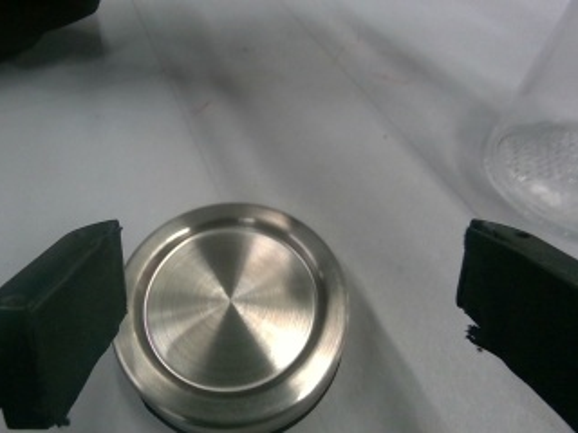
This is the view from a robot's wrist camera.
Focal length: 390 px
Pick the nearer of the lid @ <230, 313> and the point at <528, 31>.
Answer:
lid @ <230, 313>
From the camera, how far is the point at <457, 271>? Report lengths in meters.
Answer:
0.149
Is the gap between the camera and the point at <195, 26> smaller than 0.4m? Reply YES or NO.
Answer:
YES
